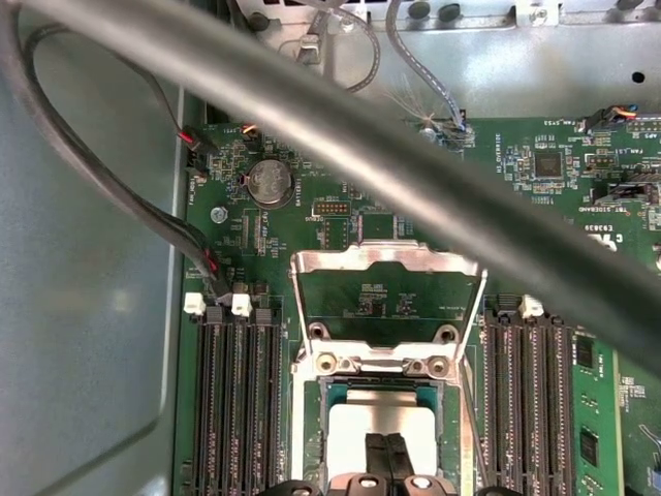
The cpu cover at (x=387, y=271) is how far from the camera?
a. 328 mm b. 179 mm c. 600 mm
b
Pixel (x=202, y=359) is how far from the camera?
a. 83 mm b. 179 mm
b
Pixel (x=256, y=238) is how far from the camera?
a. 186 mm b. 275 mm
a
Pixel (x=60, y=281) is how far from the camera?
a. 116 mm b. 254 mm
a
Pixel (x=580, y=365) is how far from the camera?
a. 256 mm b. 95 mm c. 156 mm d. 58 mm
c
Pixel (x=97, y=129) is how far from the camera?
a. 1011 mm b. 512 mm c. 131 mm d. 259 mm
c
